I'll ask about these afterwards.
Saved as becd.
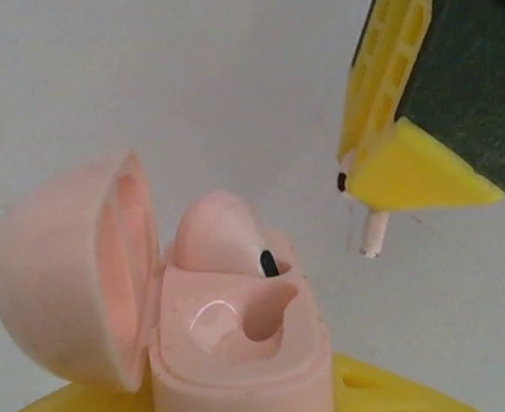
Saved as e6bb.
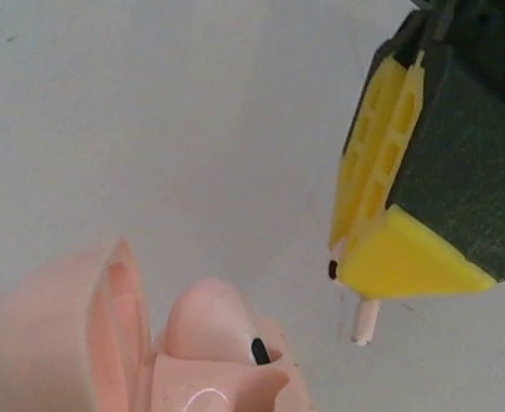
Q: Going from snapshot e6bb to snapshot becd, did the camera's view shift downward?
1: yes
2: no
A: 1
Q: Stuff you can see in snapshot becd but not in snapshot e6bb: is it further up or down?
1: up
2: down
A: 2
